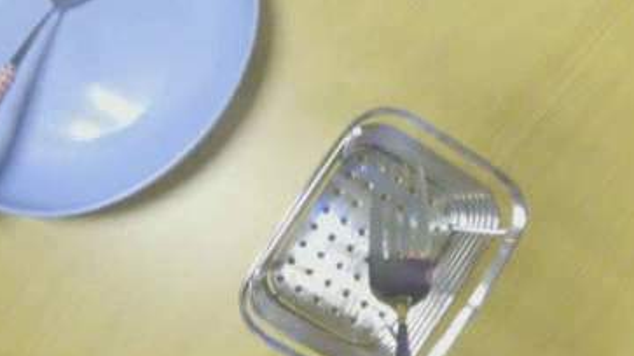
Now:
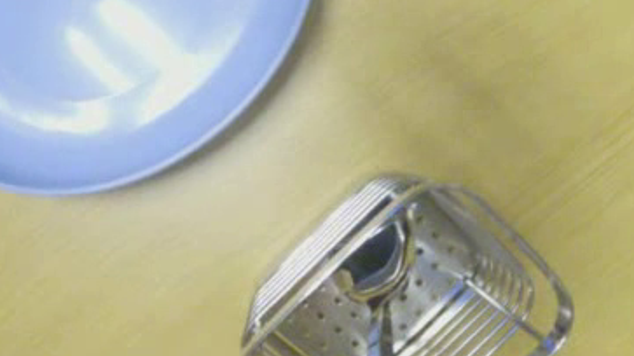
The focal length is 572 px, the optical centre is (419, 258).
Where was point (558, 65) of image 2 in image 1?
[488, 29]
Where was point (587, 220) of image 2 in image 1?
[557, 158]
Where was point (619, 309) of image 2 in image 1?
[614, 236]
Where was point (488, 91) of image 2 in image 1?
[432, 62]
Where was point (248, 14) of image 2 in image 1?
[213, 38]
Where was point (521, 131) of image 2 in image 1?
[471, 90]
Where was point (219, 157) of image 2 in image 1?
[215, 161]
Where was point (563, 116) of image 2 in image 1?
[505, 70]
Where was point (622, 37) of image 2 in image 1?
out of view
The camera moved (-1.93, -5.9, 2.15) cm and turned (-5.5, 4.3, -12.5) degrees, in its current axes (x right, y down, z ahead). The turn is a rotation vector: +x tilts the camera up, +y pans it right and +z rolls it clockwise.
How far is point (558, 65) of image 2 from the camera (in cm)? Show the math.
Match in image 1: (488, 29)
Lens distortion: too large to triangulate
Depth ≈ 28.2 cm
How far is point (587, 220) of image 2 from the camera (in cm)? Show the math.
Match in image 1: (557, 158)
Lens distortion: too large to triangulate
Depth ≈ 30.6 cm
